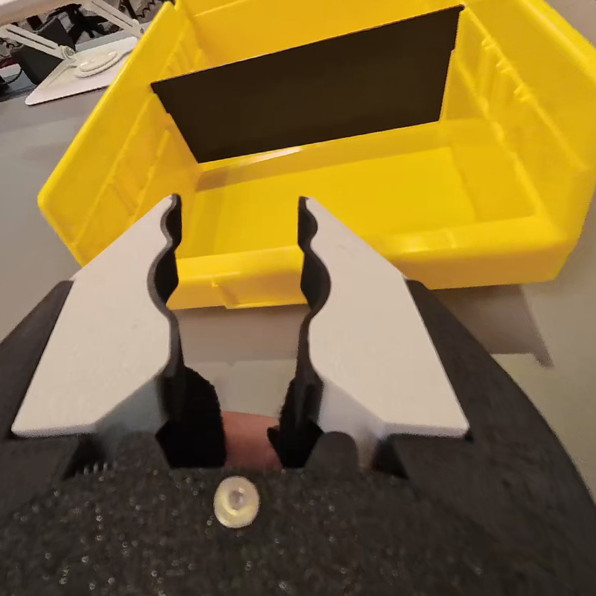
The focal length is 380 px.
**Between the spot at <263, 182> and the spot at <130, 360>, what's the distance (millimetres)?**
Approx. 225 mm.

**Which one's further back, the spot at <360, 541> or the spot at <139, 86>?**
The spot at <139, 86>.

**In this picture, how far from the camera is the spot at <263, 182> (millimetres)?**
Approx. 274 mm.

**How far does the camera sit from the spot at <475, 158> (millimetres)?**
Approx. 214 mm.

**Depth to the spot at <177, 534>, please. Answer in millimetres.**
Approx. 50 mm.

